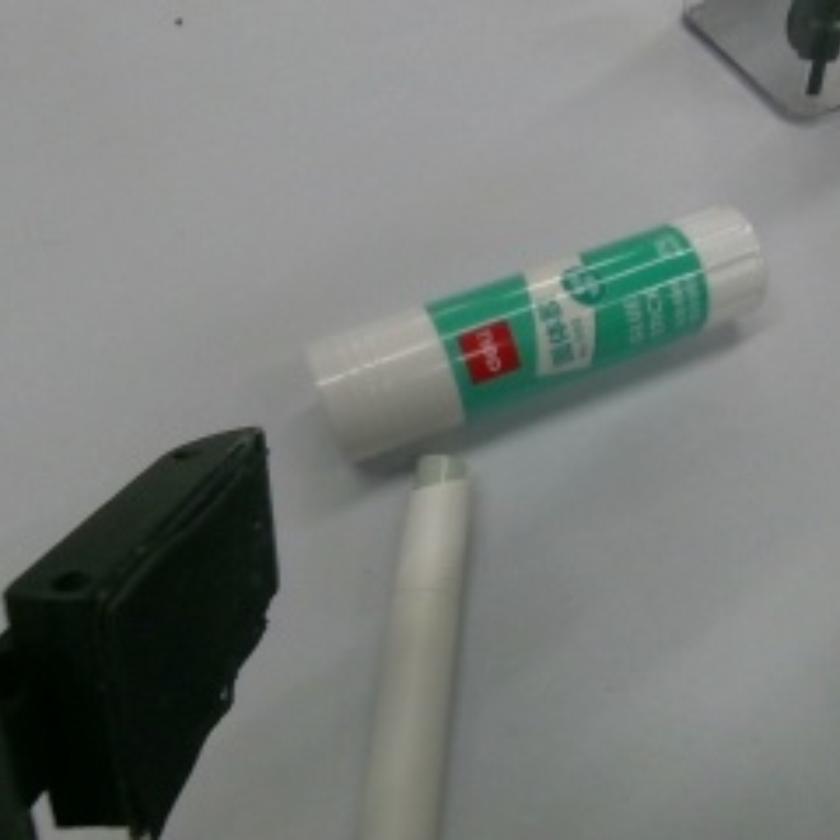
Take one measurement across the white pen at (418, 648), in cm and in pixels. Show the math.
Real span ≈ 1.3 cm
Opposite edges: (387, 645), (457, 652)
Apparent span = √((457 − 387)² + (652 − 645)²) = 70 px
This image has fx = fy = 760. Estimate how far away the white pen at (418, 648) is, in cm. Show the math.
Distance from the camera = focal length × real span ÷ apparent span = 760 × 1.3 ÷ 70 = 14.1 cm
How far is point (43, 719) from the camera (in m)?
0.06
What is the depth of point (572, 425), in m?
0.17
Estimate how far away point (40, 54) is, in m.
0.23
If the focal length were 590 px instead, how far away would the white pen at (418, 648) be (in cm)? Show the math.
Distance from the camera = focal length × real span ÷ apparent span = 590 × 1.3 ÷ 70 = 11.0 cm
